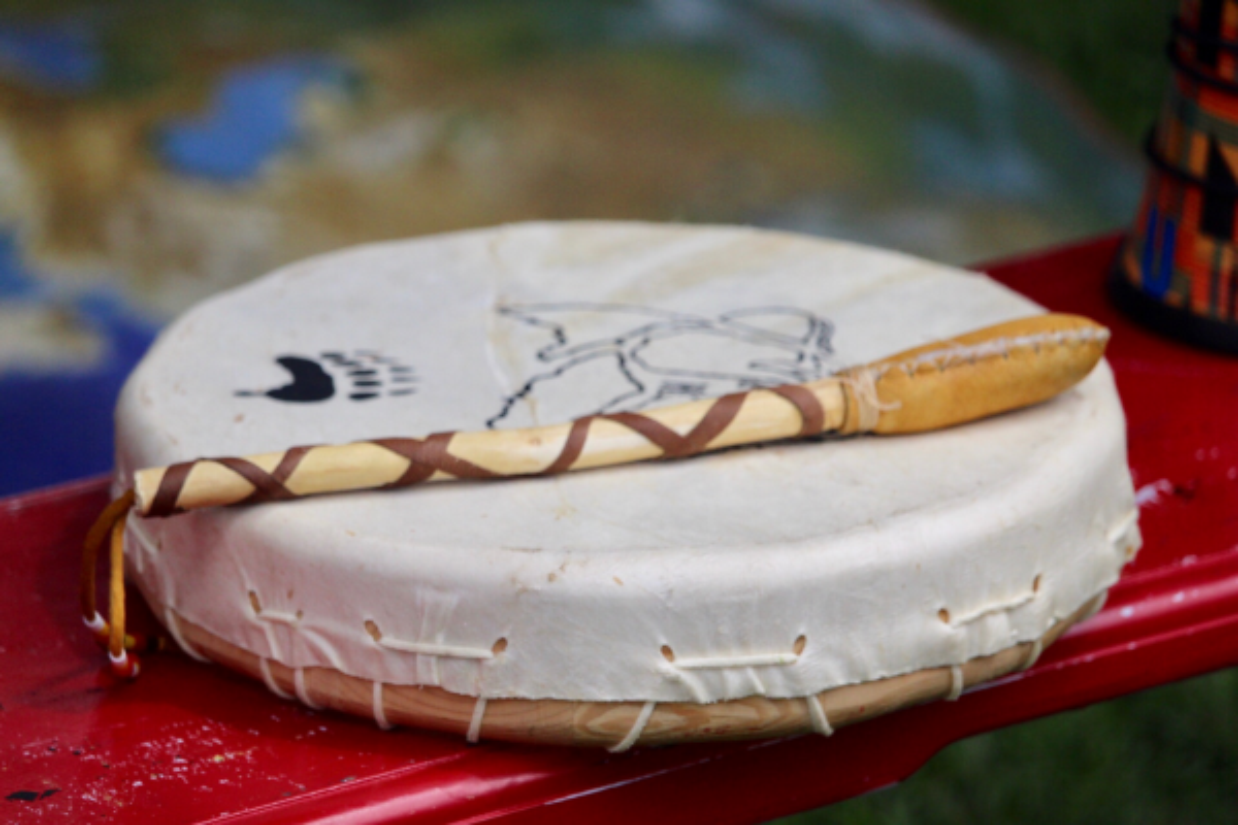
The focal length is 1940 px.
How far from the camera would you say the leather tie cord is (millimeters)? 657 mm.
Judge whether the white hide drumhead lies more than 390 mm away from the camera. Yes.
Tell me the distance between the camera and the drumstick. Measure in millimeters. 678 mm.
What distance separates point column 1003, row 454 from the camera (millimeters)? 683 mm.
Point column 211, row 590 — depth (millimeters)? 662 mm.
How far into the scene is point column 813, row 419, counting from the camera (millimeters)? 690 mm.
